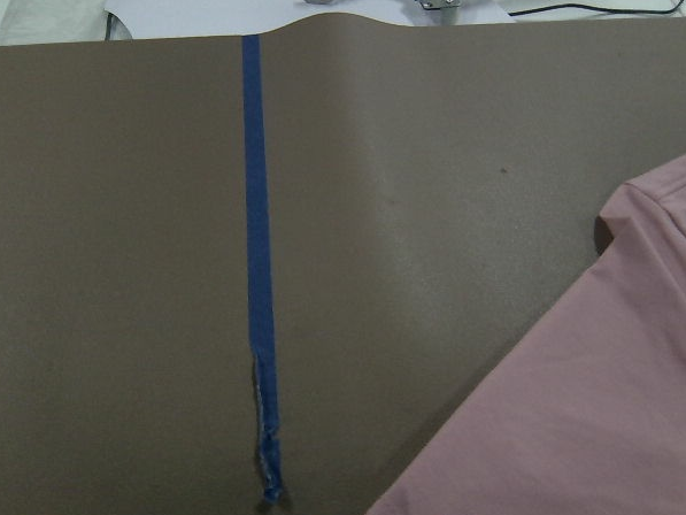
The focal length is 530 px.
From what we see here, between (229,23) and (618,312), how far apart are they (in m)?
0.411

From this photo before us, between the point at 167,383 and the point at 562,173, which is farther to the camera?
the point at 562,173

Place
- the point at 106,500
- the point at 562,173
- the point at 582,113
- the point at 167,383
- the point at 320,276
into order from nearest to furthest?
the point at 106,500 → the point at 167,383 → the point at 320,276 → the point at 562,173 → the point at 582,113

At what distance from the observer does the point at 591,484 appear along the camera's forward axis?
0.610 ft

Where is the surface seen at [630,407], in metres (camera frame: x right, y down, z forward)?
(0.108, 0.057, 0.201)

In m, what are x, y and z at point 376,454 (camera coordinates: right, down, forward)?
(0.012, 0.070, 0.189)

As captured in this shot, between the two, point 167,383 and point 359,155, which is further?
point 359,155

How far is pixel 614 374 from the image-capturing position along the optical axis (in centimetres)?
20.8

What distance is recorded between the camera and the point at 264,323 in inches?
8.45

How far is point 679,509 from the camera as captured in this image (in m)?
0.182

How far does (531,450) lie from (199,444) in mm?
118

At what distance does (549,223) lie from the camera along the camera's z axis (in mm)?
247

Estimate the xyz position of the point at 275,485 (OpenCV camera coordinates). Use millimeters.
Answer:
(-23, 78, 182)

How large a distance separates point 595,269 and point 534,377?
0.202 feet

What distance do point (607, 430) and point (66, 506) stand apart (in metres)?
0.192

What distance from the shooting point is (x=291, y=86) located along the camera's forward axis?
0.947 ft

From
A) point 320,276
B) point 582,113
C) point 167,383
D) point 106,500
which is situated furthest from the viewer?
point 582,113

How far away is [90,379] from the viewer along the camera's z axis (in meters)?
0.200

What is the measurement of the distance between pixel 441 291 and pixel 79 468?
0.495ft

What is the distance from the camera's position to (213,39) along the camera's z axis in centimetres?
30.9

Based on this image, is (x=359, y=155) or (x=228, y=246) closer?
(x=228, y=246)

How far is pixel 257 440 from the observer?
7.48 inches

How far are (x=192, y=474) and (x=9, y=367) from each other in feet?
0.274
